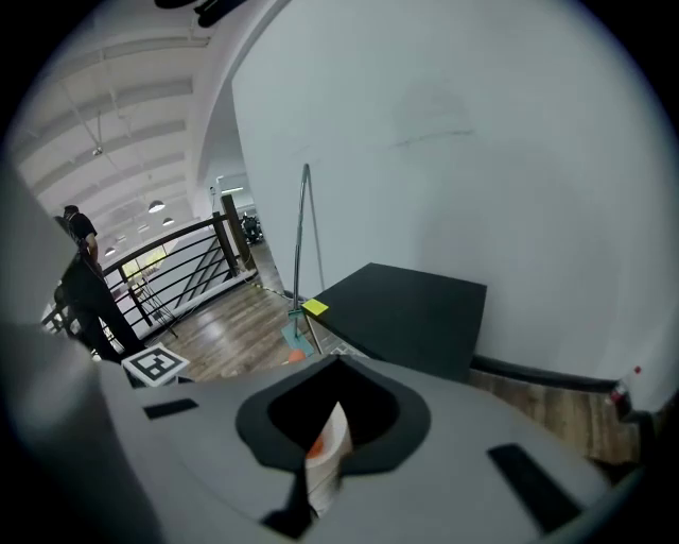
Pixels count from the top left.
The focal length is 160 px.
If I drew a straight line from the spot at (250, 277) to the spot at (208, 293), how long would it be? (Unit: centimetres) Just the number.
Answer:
66.6
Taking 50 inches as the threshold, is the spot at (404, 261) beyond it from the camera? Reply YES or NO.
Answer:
NO
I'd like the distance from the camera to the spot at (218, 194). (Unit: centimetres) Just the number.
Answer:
352.2
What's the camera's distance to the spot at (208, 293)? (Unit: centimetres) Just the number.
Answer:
189.2
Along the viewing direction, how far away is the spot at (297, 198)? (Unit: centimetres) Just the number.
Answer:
80.8
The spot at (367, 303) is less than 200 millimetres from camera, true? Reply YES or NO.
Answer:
NO
